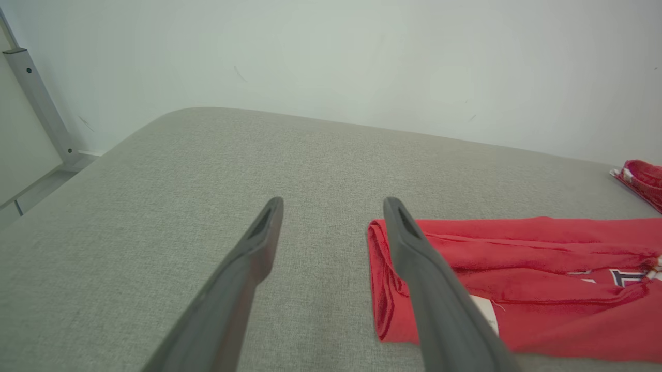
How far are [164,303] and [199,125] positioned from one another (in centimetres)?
28.3

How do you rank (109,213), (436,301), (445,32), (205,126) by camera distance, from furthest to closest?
(445,32)
(205,126)
(109,213)
(436,301)

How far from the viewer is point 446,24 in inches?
19.78

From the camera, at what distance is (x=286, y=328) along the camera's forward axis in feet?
0.561

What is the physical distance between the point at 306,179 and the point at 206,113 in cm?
26.0

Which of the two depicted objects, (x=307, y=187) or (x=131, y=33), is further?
(x=131, y=33)

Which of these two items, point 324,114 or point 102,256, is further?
point 324,114

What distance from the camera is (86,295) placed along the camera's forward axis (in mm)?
173

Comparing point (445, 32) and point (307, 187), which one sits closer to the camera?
point (307, 187)

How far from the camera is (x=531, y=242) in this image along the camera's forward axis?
22.9 centimetres

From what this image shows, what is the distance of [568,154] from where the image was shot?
656mm

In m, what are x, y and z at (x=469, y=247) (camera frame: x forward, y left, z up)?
(0.211, -0.119, -0.059)

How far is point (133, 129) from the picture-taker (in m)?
0.673

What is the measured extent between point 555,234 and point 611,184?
296 mm

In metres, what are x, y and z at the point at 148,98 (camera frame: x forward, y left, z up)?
(0.622, 0.454, 0.200)

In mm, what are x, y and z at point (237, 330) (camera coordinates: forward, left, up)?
(64, 24, -39)

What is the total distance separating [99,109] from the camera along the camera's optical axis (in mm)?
643

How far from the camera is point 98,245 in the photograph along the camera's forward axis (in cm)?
20.4

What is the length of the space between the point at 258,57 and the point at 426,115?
0.417 metres

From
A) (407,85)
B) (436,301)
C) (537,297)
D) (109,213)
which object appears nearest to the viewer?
(436,301)

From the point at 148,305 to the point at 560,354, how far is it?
29.8 centimetres

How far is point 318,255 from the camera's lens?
21.3cm

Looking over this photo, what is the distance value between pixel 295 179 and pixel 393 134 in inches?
8.92
